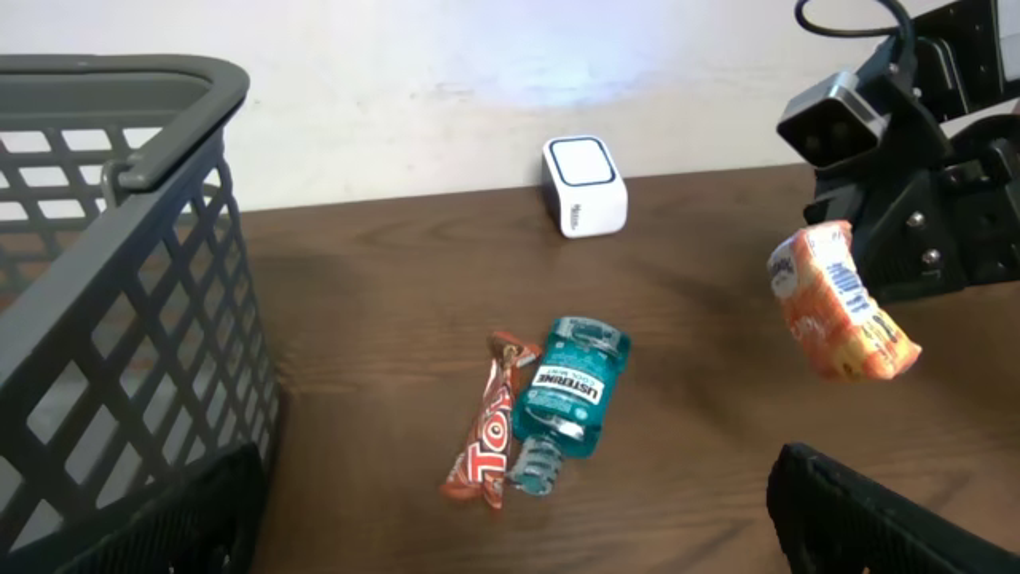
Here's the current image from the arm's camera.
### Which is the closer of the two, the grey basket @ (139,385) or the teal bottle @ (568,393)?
The grey basket

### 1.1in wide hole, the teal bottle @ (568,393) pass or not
No

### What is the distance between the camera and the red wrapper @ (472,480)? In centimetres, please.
37.6cm

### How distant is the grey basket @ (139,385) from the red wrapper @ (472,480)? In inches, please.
9.0in

